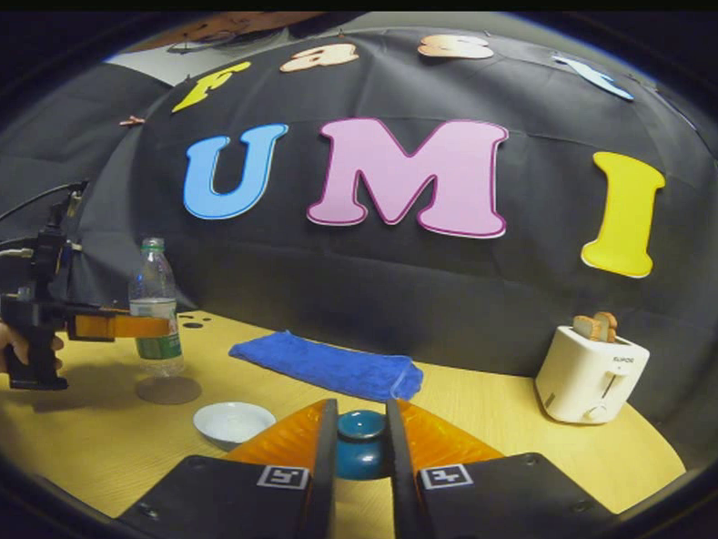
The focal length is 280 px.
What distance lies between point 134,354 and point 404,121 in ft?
2.374

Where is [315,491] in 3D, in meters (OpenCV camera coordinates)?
(-0.013, 0.070, 0.052)

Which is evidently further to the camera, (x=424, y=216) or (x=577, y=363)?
(x=424, y=216)

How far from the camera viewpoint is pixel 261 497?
4.2 cm

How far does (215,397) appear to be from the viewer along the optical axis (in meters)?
0.301

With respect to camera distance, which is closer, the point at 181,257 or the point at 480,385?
the point at 480,385

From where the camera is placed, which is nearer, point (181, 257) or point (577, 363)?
point (577, 363)

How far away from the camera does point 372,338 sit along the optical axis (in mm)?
558

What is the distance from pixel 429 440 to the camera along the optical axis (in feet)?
0.282

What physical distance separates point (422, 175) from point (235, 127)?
51.6cm

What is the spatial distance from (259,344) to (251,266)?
221mm

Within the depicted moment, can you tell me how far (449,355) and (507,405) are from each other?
0.184 m

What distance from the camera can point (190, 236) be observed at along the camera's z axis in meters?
0.681

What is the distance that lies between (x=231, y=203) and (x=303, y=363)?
45.5 cm

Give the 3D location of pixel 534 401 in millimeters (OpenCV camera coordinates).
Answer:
(310, 243, 346)

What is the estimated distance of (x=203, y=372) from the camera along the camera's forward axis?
36.8 centimetres

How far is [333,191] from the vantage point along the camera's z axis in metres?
0.518

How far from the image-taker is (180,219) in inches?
26.92

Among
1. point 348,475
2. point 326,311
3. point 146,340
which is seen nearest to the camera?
point 348,475

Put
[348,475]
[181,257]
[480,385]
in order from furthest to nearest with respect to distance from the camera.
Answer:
1. [181,257]
2. [480,385]
3. [348,475]

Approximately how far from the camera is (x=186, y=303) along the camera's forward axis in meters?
0.764

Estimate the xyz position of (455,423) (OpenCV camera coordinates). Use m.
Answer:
(0.132, 0.228, 0.296)

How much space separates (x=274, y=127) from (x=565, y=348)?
764 millimetres
